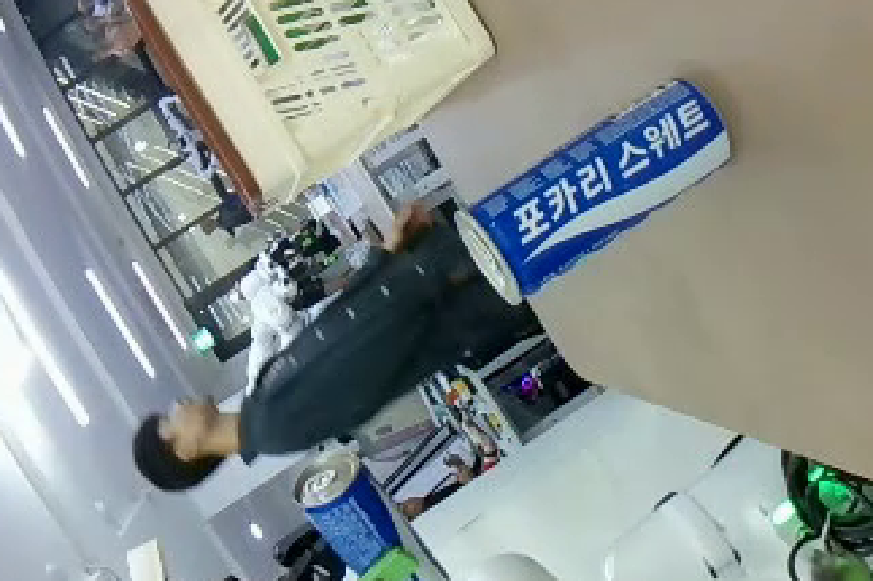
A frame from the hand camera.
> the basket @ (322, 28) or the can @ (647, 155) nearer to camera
the can
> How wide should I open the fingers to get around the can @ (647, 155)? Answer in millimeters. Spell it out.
forty-nine millimetres
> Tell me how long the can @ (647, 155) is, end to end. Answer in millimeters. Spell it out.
one hundred thirty-six millimetres
